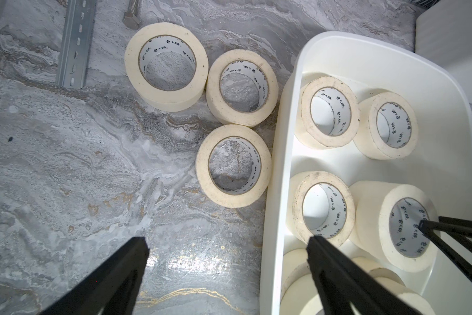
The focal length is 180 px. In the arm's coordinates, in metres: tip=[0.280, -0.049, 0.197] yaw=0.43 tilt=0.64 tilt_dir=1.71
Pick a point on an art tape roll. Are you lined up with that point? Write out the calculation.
Art tape roll: pixel (160, 37)
Going straight down, the gripper lands at: (202, 200)
Error right in the image ≈ -0.067 m
Error up in the image ≈ 0.222 m
Image right, in the arm's axes = (cos(yaw), sin(yaw)) = (cos(0.43), sin(0.43)) = (0.909, 0.417)
Image up, in the arm's axes = (-sin(yaw), cos(yaw)) = (-0.417, 0.909)
Move = error right * image right + error up * image up = -0.067 * (0.909, 0.417) + 0.222 * (-0.417, 0.909) = (-0.153, 0.174) m
New position = tip + move = (0.280, -0.049) + (-0.153, 0.174) = (0.127, 0.125) m
Distance to move = sqrt((-0.153)^2 + 0.174^2) = 0.232 m
Lined up (within 0.02 m)? 0.232 >= 0.02, so no
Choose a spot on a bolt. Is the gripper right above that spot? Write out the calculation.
Bolt: pixel (130, 20)
Going straight down, the gripper lands at: (202, 200)
Error right in the image ≈ -0.115 m
Error up in the image ≈ 0.255 m
Image right, in the arm's axes = (cos(yaw), sin(yaw)) = (cos(0.43), sin(0.43)) = (0.909, 0.417)
Image up, in the arm's axes = (-sin(yaw), cos(yaw)) = (-0.417, 0.909)
Move = error right * image right + error up * image up = -0.115 * (0.909, 0.417) + 0.255 * (-0.417, 0.909) = (-0.211, 0.184) m
New position = tip + move = (0.280, -0.049) + (-0.211, 0.184) = (0.069, 0.135) m
Distance to move = sqrt((-0.211)^2 + 0.184^2) = 0.280 m
Lined up (within 0.02 m)? 0.280 >= 0.02, so no
